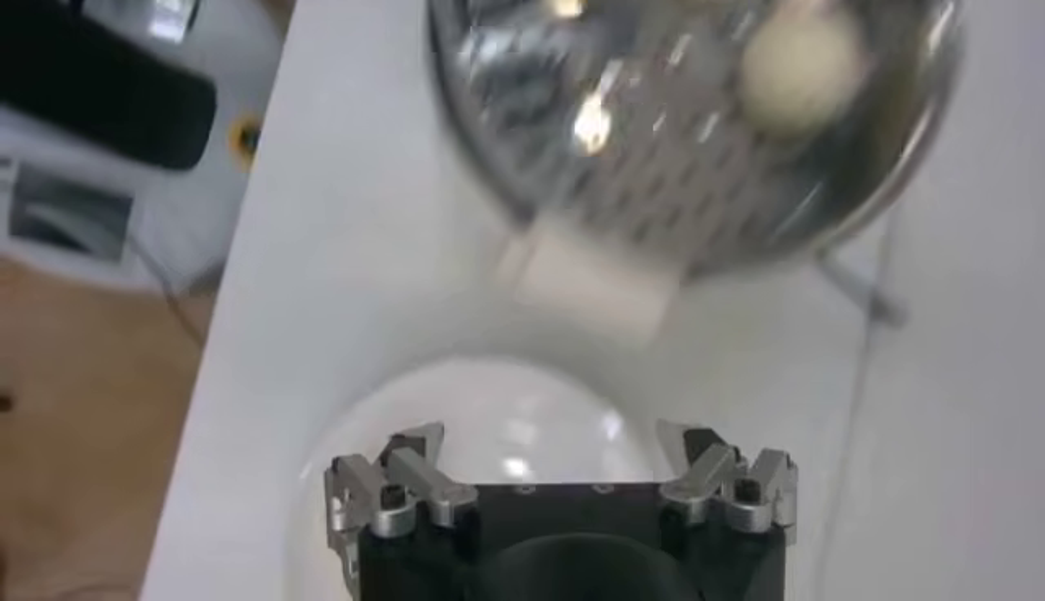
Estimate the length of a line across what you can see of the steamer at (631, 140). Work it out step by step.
Real span ≈ 25.5 cm
Edge pixels: (462, 140), (929, 140)
Apparent span = 929 − 462 = 467 px
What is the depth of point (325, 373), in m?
0.44
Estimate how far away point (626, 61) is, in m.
0.33
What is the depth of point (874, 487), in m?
0.52
